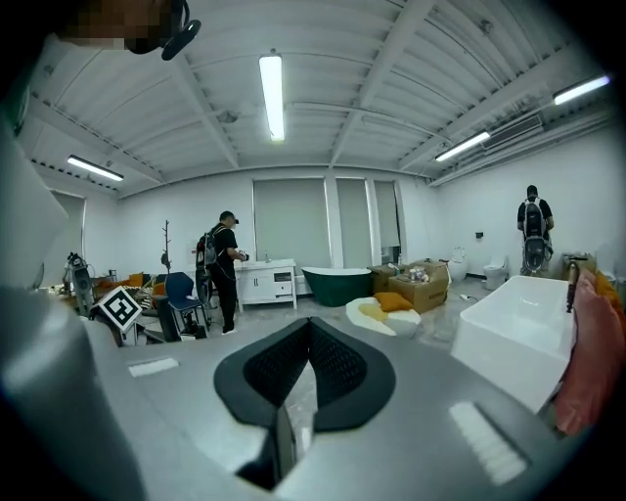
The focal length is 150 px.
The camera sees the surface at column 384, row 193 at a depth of 326 centimeters.
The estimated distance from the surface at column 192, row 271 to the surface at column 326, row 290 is 245 centimeters.
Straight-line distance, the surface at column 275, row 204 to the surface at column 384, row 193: 259 centimeters.
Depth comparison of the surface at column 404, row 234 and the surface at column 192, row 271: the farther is the surface at column 404, row 234.
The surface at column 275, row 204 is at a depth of 298 centimeters.
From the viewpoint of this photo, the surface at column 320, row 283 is 235 centimeters away.
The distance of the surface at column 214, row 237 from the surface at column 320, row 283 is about 166 centimeters.
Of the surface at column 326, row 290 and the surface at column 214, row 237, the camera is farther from the surface at column 326, row 290.
